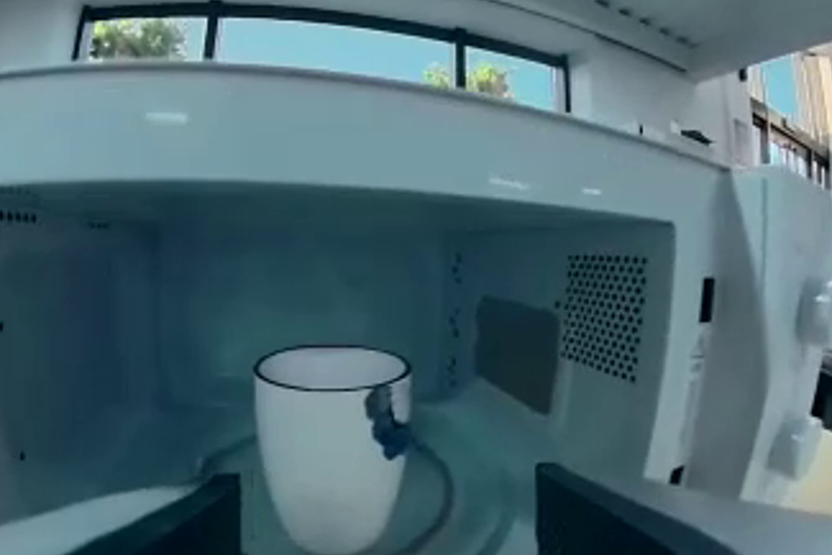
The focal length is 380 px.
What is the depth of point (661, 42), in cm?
234.8
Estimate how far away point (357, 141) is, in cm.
10.9
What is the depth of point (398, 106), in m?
0.110
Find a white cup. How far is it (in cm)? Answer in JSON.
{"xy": [334, 448], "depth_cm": 15.8}
